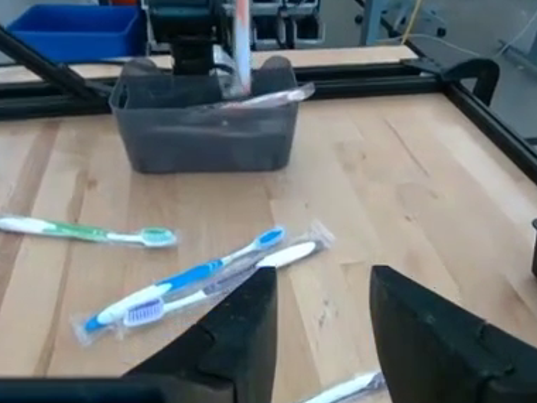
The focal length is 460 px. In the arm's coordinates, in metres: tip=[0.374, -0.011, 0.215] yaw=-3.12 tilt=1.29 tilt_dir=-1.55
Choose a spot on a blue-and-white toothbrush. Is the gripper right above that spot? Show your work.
Blue-and-white toothbrush: pixel (270, 238)
Going straight down, the gripper lands: below the picture
Gap right in the picture ≈ -0.019 m
Gap up in the picture ≈ 0.245 m
Picture right, in the arm's axes = (cos(yaw), sin(yaw)) = (cos(-3.12), sin(-3.12)) = (-1.000, -0.022)
Picture up, in the arm's axes = (-sin(yaw), cos(yaw)) = (0.022, -1.000)
Move = gap right * picture right + gap up * picture up = -0.019 * (-1.000, -0.022) + 0.245 * (0.022, -1.000) = (0.024, -0.245) m
Target = tip + move = (0.374, -0.011) + (0.024, -0.245) = (0.398, -0.256) m
Length of the move = sqrt(0.024^2 + (-0.245)^2) = 0.246 m
Lined up (within 0.02 m)? 0.246 >= 0.02, so no
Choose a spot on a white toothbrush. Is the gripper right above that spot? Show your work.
White toothbrush: pixel (149, 311)
Going straight down, the gripper lands: below the picture
Gap right in the picture ≈ -0.113 m
Gap up in the picture ≈ 0.160 m
Picture right, in the arm's axes = (cos(yaw), sin(yaw)) = (cos(-3.12), sin(-3.12)) = (-1.000, -0.022)
Picture up, in the arm's axes = (-sin(yaw), cos(yaw)) = (0.022, -1.000)
Move = gap right * picture right + gap up * picture up = -0.113 * (-1.000, -0.022) + 0.160 * (0.022, -1.000) = (0.117, -0.158) m
Target = tip + move = (0.374, -0.011) + (0.117, -0.158) = (0.491, -0.169) m
Length of the move = sqrt(0.117^2 + (-0.158)^2) = 0.197 m
Lined up (within 0.02 m)? 0.197 >= 0.02, so no
